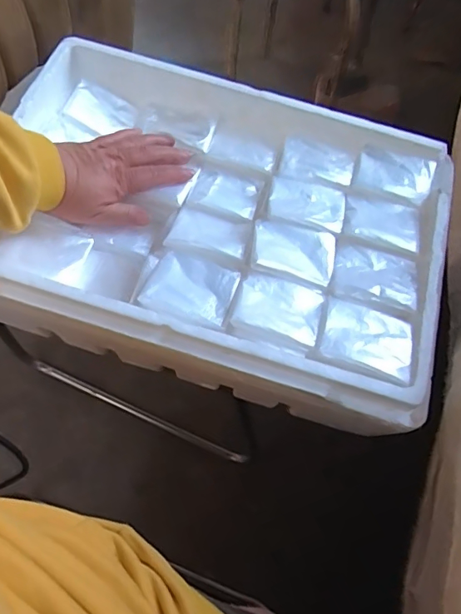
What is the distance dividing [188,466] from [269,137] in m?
0.60

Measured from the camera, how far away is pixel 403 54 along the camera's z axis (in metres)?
1.36

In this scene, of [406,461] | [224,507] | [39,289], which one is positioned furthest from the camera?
[224,507]

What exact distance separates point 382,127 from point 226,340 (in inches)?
12.18

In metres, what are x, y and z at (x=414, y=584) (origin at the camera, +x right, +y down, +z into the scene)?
(0.257, 0.387, 0.648)

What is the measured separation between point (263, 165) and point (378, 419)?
29.3 centimetres

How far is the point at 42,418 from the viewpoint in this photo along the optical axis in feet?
2.92

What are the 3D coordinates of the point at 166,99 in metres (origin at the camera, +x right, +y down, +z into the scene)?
(-0.074, -0.239, 0.535)

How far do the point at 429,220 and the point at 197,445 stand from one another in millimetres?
585

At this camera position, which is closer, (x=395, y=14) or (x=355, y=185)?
(x=355, y=185)

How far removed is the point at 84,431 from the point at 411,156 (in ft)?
2.38

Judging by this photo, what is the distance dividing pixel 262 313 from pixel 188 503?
562 mm

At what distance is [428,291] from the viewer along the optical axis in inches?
17.43

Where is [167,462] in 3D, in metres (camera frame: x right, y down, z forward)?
(-0.117, 0.291, 0.867)

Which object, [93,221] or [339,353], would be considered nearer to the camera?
[339,353]

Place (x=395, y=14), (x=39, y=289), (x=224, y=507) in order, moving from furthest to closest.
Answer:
(x=395, y=14)
(x=224, y=507)
(x=39, y=289)

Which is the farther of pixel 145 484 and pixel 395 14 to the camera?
pixel 395 14

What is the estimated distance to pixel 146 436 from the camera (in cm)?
87.8

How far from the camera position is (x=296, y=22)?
1.39 meters

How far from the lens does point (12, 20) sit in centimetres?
49.8

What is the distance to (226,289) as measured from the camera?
0.43 m

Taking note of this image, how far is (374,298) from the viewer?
43.7 cm

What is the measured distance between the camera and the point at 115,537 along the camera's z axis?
370 mm
